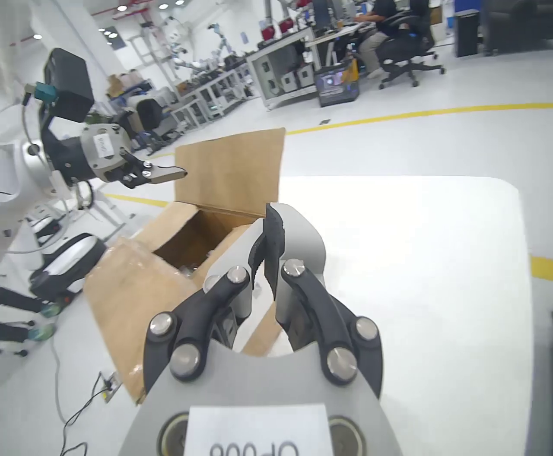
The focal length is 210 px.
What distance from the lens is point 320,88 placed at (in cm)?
257.9

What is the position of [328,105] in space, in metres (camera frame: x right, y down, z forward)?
(0.774, -1.523, 2.652)

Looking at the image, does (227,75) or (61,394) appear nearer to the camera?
(61,394)

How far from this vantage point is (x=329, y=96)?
256.8 cm

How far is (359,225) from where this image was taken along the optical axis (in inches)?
16.36

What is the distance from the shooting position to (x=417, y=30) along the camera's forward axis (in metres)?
1.88

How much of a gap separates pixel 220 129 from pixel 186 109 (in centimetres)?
162.1

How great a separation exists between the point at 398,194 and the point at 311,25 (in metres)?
3.18

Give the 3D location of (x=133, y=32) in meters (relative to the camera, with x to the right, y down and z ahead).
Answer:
(-3.742, -5.291, 5.334)

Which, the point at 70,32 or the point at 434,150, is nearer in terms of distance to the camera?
the point at 434,150

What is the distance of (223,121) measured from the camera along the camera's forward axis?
14.762 ft

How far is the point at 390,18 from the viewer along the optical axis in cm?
207.5

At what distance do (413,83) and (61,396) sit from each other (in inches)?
152.53

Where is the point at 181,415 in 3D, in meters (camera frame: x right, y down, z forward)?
(-0.022, 0.049, 0.050)

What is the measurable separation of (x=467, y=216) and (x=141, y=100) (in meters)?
0.55

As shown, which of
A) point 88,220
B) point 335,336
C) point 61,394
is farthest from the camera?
point 88,220

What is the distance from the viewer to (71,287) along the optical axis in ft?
5.77

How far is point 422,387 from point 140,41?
24.655ft

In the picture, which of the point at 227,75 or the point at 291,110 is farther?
the point at 227,75

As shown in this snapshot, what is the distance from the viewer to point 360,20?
7.890 feet

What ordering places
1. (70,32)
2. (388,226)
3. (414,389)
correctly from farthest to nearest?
(70,32) > (388,226) > (414,389)

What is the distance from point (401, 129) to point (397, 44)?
1260mm

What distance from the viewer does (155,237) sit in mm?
379
